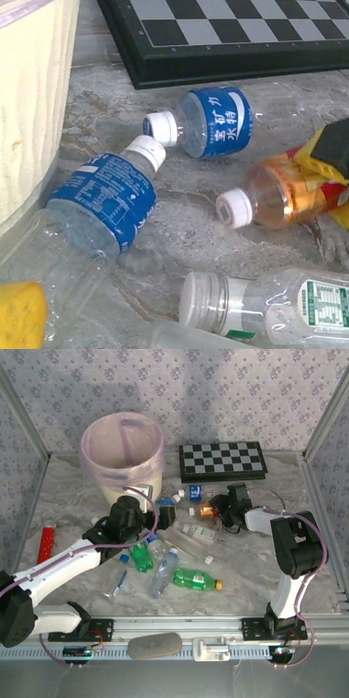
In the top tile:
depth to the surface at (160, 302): 295mm
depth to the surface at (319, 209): 319mm
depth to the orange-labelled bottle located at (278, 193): 307mm
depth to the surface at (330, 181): 316mm
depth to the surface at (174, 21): 413mm
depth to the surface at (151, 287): 300mm
